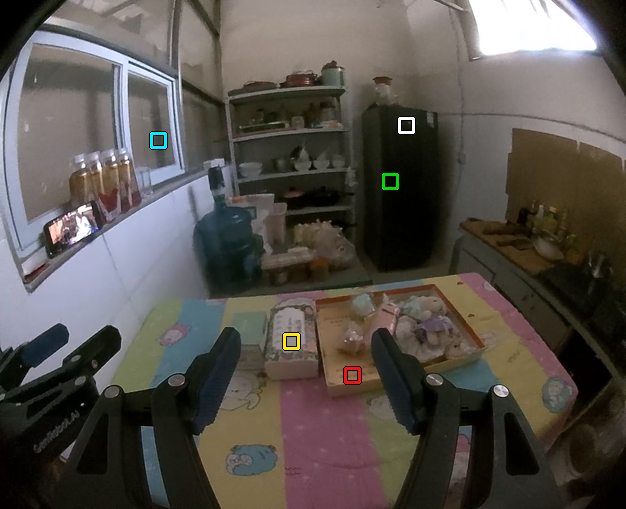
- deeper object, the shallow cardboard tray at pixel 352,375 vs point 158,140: point 158,140
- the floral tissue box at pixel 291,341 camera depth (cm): 38.1
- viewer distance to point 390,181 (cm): 178.5
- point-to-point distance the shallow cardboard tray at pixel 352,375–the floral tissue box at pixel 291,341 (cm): 11.8
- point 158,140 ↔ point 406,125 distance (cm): 170.0
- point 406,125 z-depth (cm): 154.5
